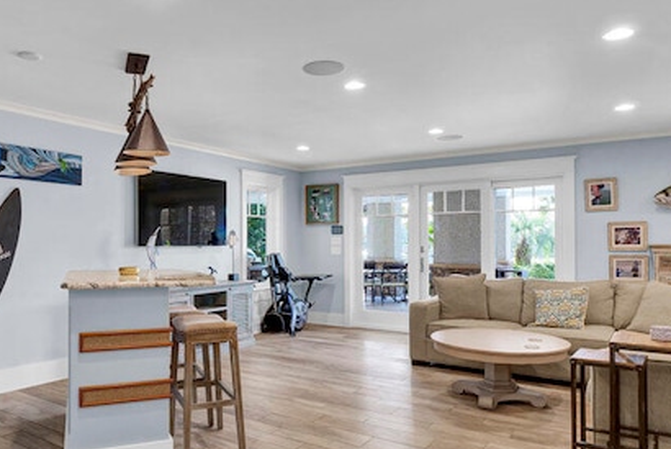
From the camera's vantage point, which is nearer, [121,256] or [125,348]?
[125,348]

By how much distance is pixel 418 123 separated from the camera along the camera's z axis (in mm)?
5262

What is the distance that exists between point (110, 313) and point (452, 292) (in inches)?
152

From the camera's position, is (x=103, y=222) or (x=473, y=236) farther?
(x=473, y=236)

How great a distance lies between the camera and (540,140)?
246 inches

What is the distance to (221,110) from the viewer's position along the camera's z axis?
14.9 feet

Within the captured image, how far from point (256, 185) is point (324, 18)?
4.52 metres

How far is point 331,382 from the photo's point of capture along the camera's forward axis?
4529mm

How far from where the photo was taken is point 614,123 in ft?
18.1

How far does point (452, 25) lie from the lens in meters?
2.95

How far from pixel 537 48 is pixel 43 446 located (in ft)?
12.6

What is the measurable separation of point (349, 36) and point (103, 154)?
302cm

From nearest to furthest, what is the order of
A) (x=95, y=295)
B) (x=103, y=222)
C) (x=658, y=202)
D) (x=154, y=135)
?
1. (x=95, y=295)
2. (x=154, y=135)
3. (x=103, y=222)
4. (x=658, y=202)

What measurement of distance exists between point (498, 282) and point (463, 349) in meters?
1.85

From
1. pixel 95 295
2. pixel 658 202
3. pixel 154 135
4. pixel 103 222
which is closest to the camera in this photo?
pixel 95 295

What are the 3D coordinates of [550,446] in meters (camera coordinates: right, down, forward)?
(1.28, 1.34, 3.24)

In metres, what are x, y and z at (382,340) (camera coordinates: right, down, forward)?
(0.56, 1.47, 6.62)

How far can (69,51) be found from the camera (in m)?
3.06

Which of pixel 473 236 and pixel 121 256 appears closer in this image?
pixel 121 256

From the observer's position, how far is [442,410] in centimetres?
385

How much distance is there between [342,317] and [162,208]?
11.1ft

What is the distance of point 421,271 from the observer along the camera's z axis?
7.19 meters

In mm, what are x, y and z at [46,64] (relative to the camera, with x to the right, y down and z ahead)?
(-1904, -1050, 3252)
